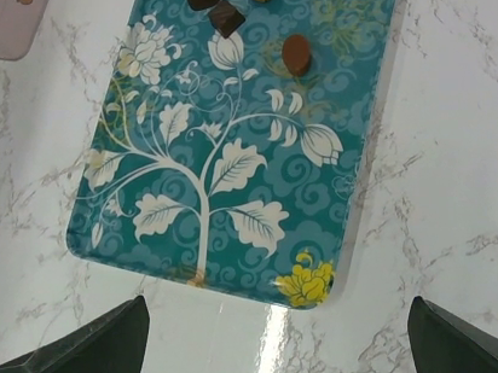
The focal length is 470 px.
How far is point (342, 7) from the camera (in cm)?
41.7
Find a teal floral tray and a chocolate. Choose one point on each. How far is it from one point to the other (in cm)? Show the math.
Teal floral tray: pixel (220, 173), depth ≈ 42.3 cm
Chocolate: pixel (226, 18), depth ≈ 43.6 cm
Offset across the image ≈ 14.6 cm
Depth offset = 43.6 - 42.3 = 1.3 cm
Distance = sqrt(offset across the image^2 + depth offset^2) = sqrt(14.6^2 + 1.3^2) = 14.7 cm
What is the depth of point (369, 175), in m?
0.385
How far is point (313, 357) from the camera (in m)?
0.371
